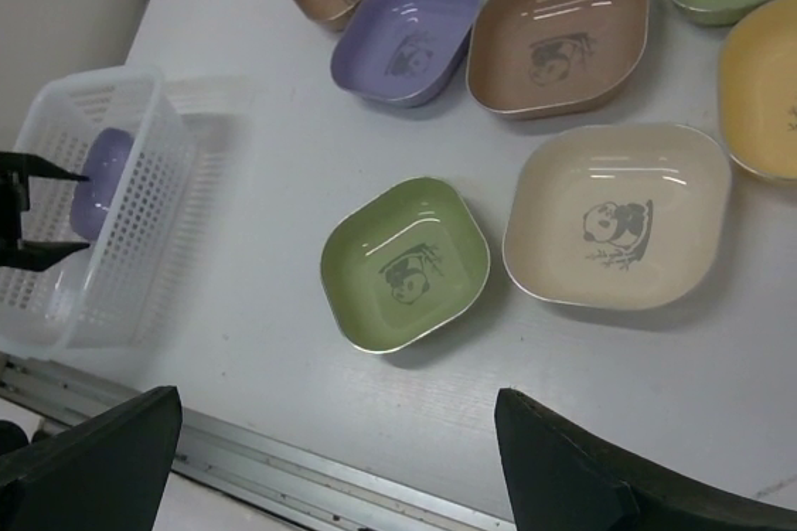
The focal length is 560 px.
Query: Suppose the yellow plate at (758,75) gets nudged to the left in the picture; would it end up more centred?
[A] yes
[B] no
Result: [A]
Query: To centre the cream plate at (616,224) in the frame, would a left or right pan of the camera help?
[A] left
[B] right
Result: [B]
